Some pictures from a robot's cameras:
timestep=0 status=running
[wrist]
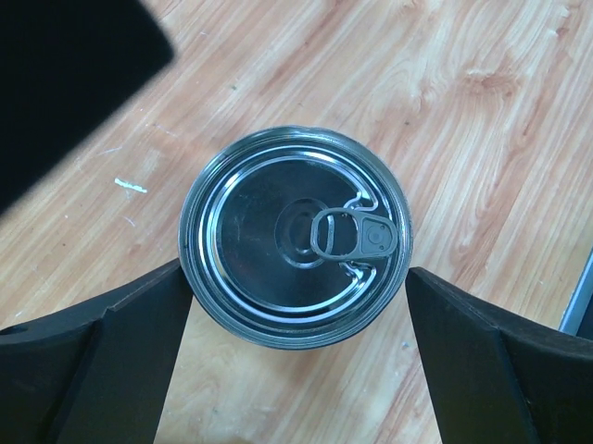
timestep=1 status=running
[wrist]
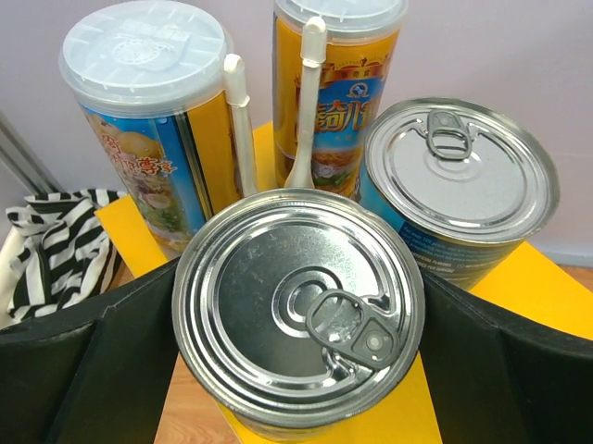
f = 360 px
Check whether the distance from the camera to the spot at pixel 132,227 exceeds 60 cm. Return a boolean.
False
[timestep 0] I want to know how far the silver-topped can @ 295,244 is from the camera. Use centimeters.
12.9
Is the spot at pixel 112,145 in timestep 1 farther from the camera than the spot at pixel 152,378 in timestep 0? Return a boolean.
True
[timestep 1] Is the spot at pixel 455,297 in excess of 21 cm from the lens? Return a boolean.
False
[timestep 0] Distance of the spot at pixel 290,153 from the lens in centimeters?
13.7
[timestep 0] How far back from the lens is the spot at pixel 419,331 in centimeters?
13.2
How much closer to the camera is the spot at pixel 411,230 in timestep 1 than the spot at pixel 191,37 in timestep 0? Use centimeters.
15.0
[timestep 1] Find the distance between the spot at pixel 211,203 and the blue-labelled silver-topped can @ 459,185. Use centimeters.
11.8
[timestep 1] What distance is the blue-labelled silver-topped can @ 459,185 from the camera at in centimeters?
15.6
